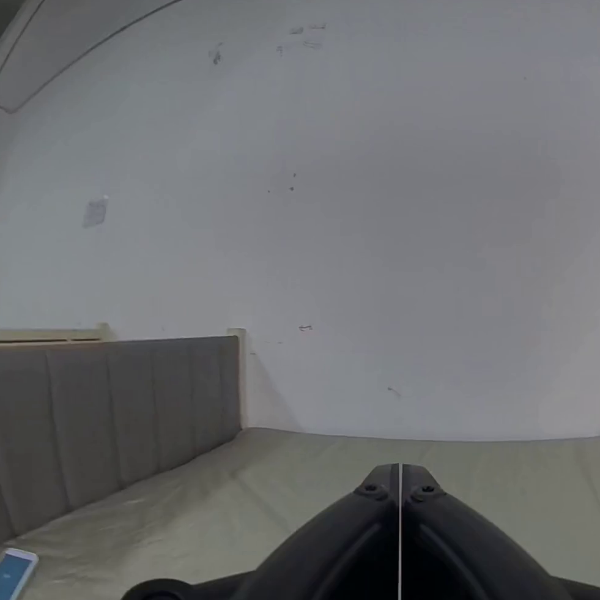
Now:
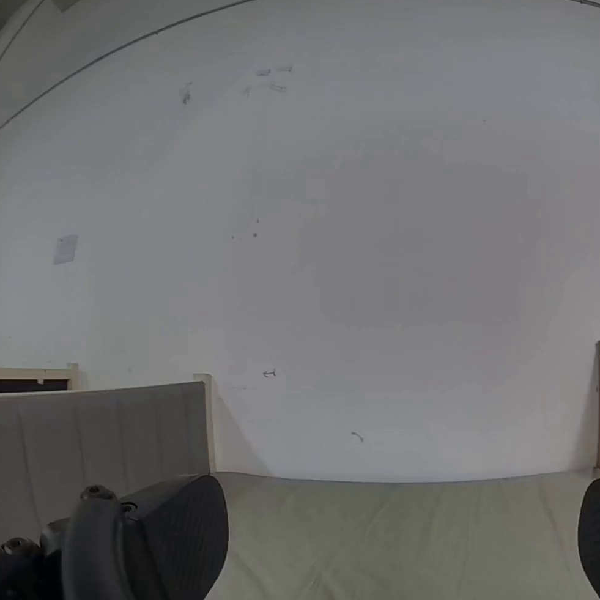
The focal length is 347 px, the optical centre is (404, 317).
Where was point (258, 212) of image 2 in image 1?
[294, 166]
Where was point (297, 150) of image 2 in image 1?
[334, 105]
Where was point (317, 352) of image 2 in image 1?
[355, 306]
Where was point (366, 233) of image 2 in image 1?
[406, 186]
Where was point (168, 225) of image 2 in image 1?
[201, 182]
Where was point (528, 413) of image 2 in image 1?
[566, 374]
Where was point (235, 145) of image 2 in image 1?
[269, 102]
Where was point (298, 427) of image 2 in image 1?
[333, 382]
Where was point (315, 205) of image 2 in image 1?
[353, 158]
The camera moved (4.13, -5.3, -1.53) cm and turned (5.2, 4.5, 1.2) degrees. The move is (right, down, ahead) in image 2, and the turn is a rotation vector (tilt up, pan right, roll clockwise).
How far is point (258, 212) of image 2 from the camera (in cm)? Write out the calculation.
In image 1: (294, 166)
Lens distortion: too large to triangulate
Depth ≈ 129.3 cm
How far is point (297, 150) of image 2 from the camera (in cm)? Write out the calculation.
In image 1: (334, 105)
Lens distortion: too large to triangulate
Depth ≈ 132.4 cm
